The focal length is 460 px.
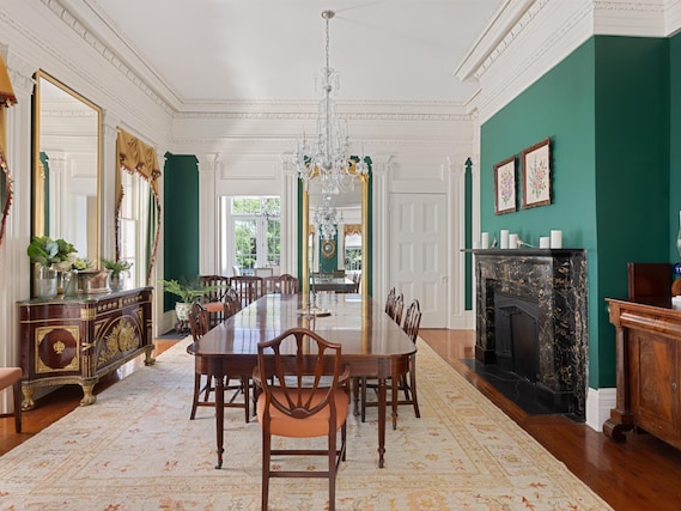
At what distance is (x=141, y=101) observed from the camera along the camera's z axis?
590 centimetres

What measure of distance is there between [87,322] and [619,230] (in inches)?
163

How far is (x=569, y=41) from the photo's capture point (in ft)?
12.1

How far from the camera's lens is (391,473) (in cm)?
261

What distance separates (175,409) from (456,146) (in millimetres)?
5769

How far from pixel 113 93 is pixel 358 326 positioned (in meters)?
3.97

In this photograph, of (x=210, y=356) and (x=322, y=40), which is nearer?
(x=210, y=356)

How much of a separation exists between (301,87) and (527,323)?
426 centimetres

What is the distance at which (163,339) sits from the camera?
6.44 m

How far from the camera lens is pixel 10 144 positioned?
3433 mm

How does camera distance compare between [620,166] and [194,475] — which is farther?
[620,166]

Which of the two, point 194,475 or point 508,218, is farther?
point 508,218

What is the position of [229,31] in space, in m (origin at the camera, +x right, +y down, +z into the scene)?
(-1.14, -2.29, 4.67)

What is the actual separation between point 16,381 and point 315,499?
2207 mm

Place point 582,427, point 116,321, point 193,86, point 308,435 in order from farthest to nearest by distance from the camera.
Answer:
point 193,86 → point 116,321 → point 582,427 → point 308,435

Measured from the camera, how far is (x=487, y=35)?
4.75m

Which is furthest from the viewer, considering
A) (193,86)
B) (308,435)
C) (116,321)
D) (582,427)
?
(193,86)

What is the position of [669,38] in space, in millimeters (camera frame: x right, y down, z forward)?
(2423, -1597, 3454)

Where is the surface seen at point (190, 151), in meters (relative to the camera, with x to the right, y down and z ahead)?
(-2.39, -1.66, 7.26)

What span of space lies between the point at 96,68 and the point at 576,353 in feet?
17.1

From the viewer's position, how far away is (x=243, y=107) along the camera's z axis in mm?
7066

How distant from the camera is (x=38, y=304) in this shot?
355 cm

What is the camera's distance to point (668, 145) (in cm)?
343
